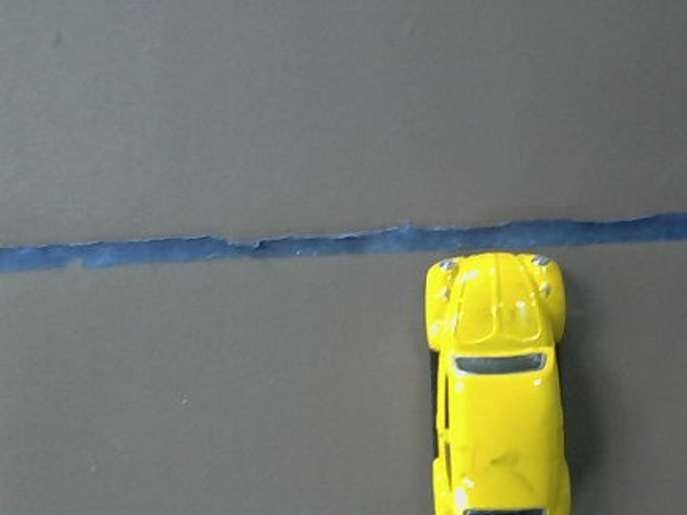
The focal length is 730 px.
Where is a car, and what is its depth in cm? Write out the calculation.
Position in the image: (495, 304)
Edges: (433, 409), (561, 405)
Apparent size = sqrt((561 - 433)^2 + (409 - 405)^2) = 128 px
Physical size ≈ 4.3 cm
Depth = focal length * physical size / apparent size = 730 * 4.3 / 128 = 24.5 cm
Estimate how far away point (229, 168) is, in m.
0.27
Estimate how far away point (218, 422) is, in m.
0.27
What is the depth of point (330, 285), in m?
0.27
